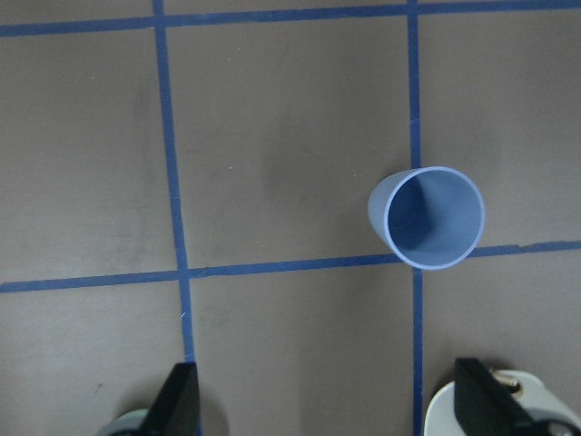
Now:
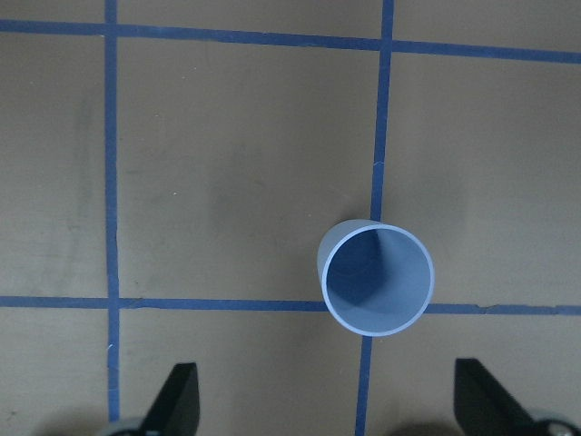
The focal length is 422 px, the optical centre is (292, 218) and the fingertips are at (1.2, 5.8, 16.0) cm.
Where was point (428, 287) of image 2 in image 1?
[480, 221]
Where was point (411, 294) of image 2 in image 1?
[463, 231]
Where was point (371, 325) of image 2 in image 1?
[432, 261]
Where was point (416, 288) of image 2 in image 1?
[467, 224]
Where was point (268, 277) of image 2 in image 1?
[322, 237]
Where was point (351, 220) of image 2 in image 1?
[396, 173]
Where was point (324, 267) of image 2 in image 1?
[384, 213]
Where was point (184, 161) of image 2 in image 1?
[236, 137]
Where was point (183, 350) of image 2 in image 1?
[250, 311]
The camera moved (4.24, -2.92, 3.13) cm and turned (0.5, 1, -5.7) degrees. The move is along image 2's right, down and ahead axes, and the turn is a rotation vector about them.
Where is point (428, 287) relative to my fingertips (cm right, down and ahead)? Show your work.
In image 1: (480, 221)
Lens distortion: small
Without the rotation = (480, 221) rotated by (-0.5, -1, 5.7) degrees = (470, 243)
Disparity in y = 243 − 287 = -44 px
Pixels from centre = 243 − 218 = 25 px
Depth = (focal length × move down − pixels from centre × move ahead) / disparity = (422 × (-2.92) − 25 × 3.13) / (-44) = (-1232.24 − 78.25) / (-44) = -1310.49 / (-44) = 29.8 cm
Right of the camera = (x − centre x) × depth / focal length = (428 − 292) × 29.8 / 422 = 9.6 cm
Down from the camera = (y − centre y) × depth / focal length = (287 − 218) × 29.8 / 422 = 4.9 cm
From the fingertips = (right, down, depth) − fingertips = (9.6, 4.9, 29.8) − (1.2, 5.8, 16.0) = (8.4, -0.9, 13.8) cm
Would the fingertips close on that exact spot? no
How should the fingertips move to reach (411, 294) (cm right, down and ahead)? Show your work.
In image 1: (463, 231)
Lens distortion: small
Without the rotation = (463, 231) rotated by (-0.5, -1, 5.7) degrees = (452, 251)
Disparity in y = 251 − 294 = -43 px
Pixels from centre = 251 − 218 = 33 px
Depth = (focal length × move down − pixels from centre × move ahead) / disparity = (422 × (-2.92) − 33 × 3.13) / (-43) = (-1232.24 − 103.29) / (-43) = -1335.53 / (-43) = 31.1 cm
Right of the camera = (x − centre x) × depth / focal length = (411 − 292) × 31.1 / 422 = 8.8 cm
Down from the camera = (y − centre y) × depth / focal length = (294 − 218) × 31.1 / 422 = 5.6 cm
From the fingertips = (right, down, depth) − fingertips = (8.8, 5.6, 31.1) − (1.2, 5.8, 16.0) = (7.6, -0.2, 15.1) cm
Would the fingertips close on that exact spot? no
